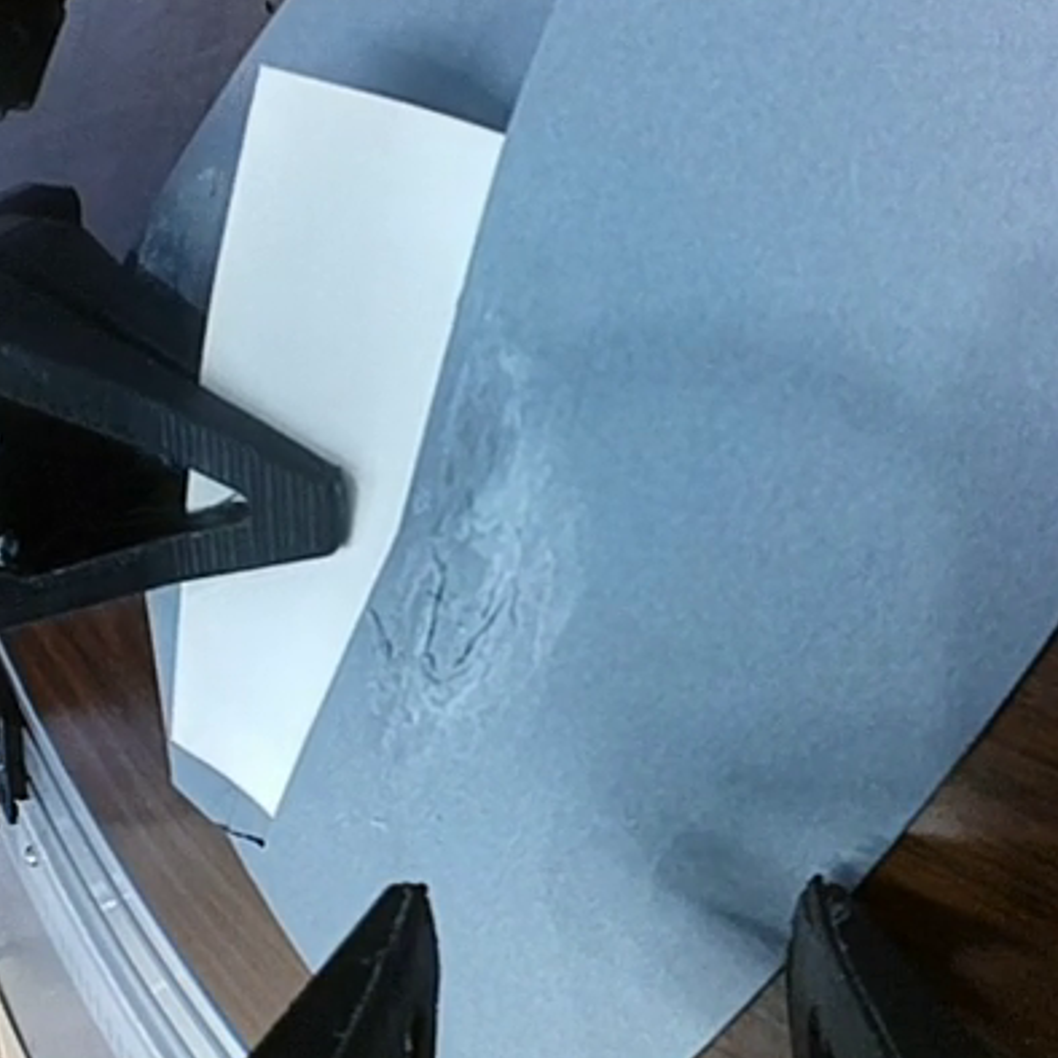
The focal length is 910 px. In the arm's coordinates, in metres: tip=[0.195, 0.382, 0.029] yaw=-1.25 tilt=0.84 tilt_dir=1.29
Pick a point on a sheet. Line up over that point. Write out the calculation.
Sheet: pixel (898, 183)
Where the gripper would land: (692, 892)
Offset right in the image ≈ 0.027 m
Offset up in the image ≈ 0.081 m
Image right, in the arm's axes = (cos(yaw), sin(yaw)) = (cos(-1.25), sin(-1.25)) = (0.315, -0.949)
Image up, in the arm's axes = (-sin(yaw), cos(yaw)) = (0.949, 0.315)
Move = offset right × image right + offset up × image up = 0.027 × (0.315, -0.949) + 0.081 × (0.949, 0.315) = (0.085, 0.000) m
Target = tip + move = (0.195, 0.382) + (0.085, 0.000) = (0.280, 0.382) m
Length of the move = √(0.085² + 0.000²) = 0.085 m
Lined up before moving (within 0.02 m)? 0.085 ≥ 0.02, so no
